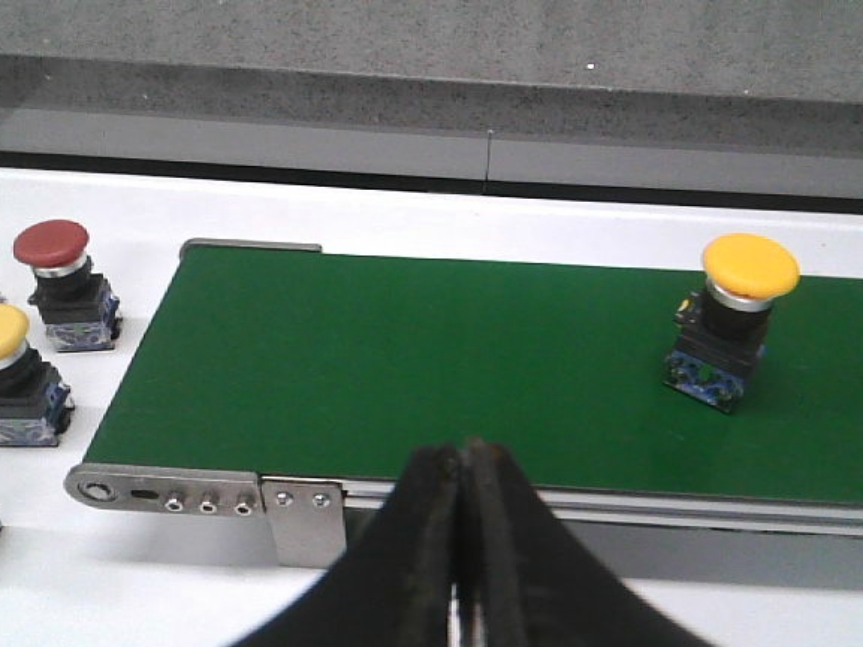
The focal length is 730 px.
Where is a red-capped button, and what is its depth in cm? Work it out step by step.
Position in the image: (48, 245)
Edge pixels: (14, 244), (86, 244)
Span in pixels = 86 - 14 = 72 px
True span ~ 3.7 cm
Distance from the camera = focal length * true span / span in pixels = 730 * 3.7 / 72 = 37.5 cm
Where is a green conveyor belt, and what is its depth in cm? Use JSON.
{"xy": [284, 362], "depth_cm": 34.0}
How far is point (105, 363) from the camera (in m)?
0.420
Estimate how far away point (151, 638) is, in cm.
31.3
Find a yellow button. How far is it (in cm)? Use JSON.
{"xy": [747, 265], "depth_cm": 31.9}
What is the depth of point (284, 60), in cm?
51.2
